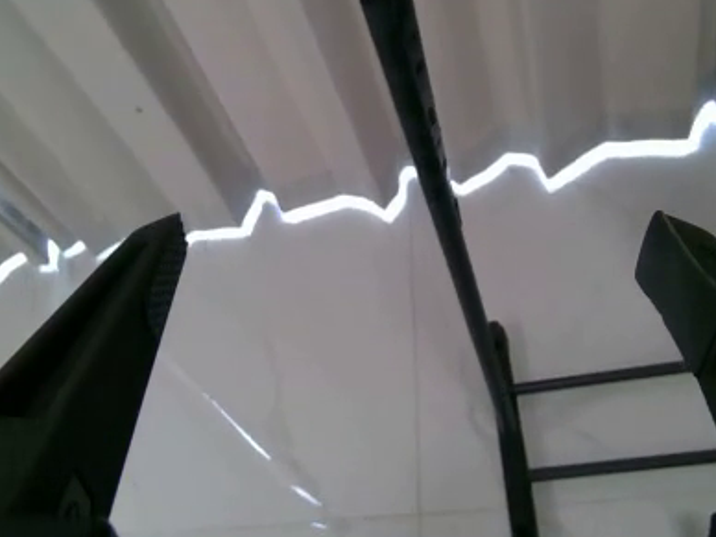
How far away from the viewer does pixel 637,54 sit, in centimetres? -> 94.1 cm
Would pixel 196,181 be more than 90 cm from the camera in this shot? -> Yes
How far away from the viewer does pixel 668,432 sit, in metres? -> 0.867 m
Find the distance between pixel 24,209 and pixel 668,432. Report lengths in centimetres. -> 129.0 cm
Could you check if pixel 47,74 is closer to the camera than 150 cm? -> Yes
